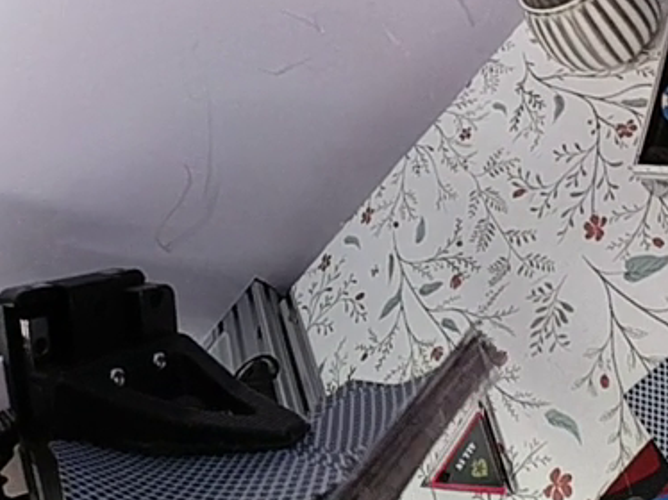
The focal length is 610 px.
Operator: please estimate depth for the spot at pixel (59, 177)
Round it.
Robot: That's 57 cm.
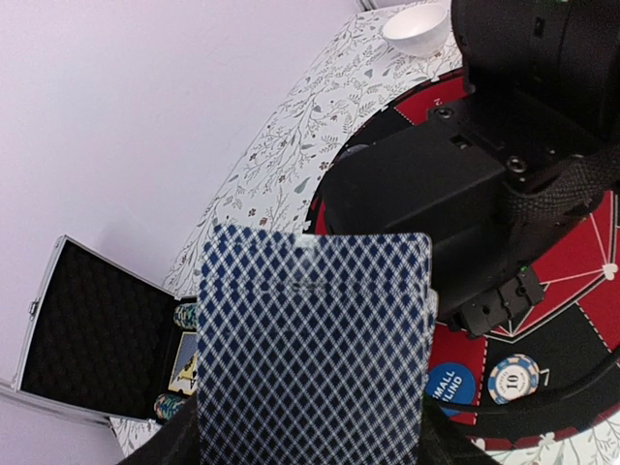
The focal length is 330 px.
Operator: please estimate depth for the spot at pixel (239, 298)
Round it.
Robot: That's 7 cm.
